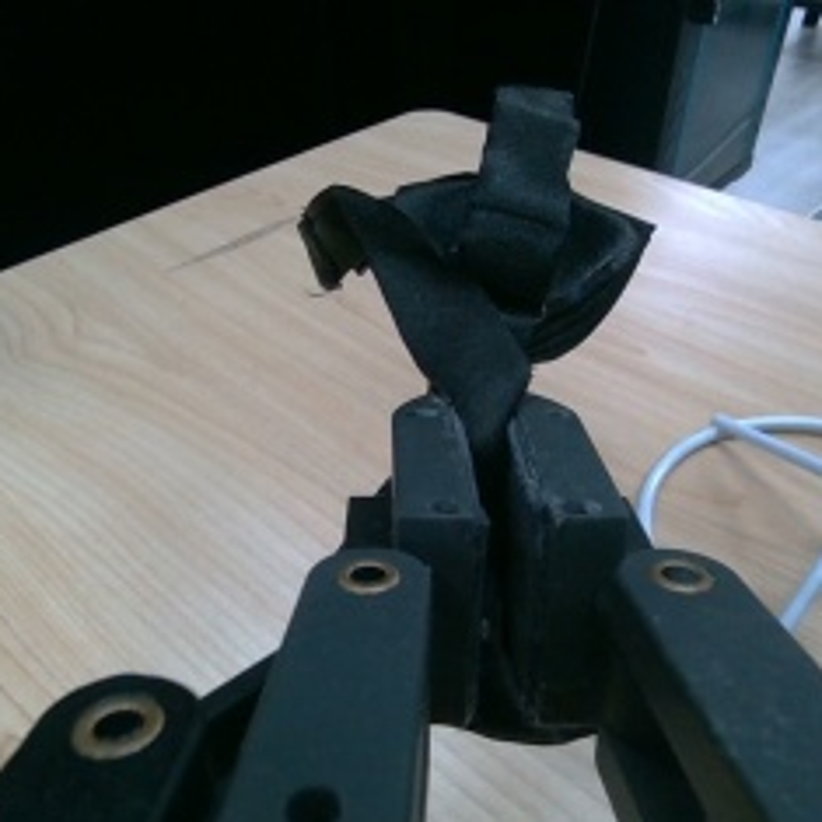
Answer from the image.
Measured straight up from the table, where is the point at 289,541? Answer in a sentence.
Its height is 0.000 metres.
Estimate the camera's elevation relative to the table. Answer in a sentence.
The camera is at 0.203 metres.
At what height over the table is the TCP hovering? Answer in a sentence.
The drop is 0.125 metres.
